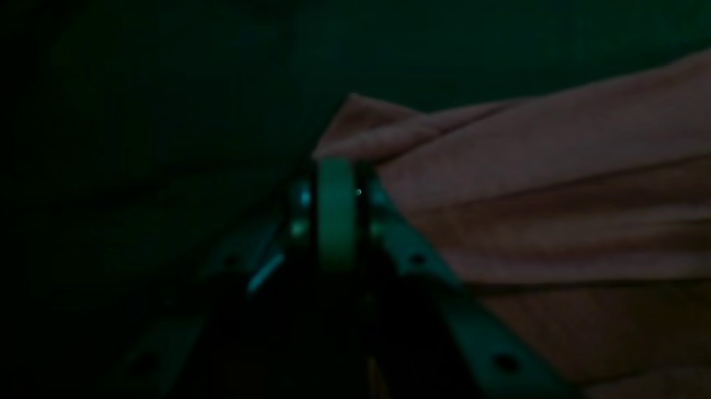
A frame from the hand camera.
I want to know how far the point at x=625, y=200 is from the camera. About 268 mm
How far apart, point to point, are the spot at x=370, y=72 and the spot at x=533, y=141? About 95 mm
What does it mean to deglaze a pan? Loosening browned bits with liquid
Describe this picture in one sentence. A very dim view shows a gripper with teal-tinted parts reaching toward a folded, reddish-brown piece of cloth on a dark green background.
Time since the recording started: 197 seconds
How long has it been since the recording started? It has been 197 seconds since the recording started.
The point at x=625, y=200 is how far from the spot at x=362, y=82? About 163 mm
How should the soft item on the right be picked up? Pinch it gently by a corner or raised fold and lift slowly so it doesn't slip or bunch up.
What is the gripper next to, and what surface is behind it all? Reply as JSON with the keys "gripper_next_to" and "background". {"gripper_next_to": "folded reddish-brown cloth", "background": "dark green surface"}
